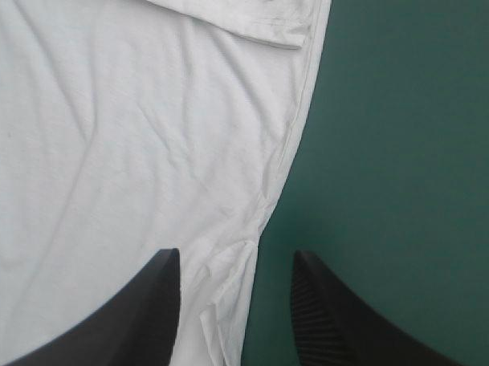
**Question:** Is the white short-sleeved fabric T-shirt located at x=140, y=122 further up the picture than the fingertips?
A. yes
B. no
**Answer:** A. yes

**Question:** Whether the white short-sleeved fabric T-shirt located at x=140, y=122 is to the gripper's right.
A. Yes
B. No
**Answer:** B. No

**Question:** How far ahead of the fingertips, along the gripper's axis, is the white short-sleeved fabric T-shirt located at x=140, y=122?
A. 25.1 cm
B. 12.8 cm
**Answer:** A. 25.1 cm

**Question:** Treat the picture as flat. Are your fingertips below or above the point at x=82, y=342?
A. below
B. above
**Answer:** B. above

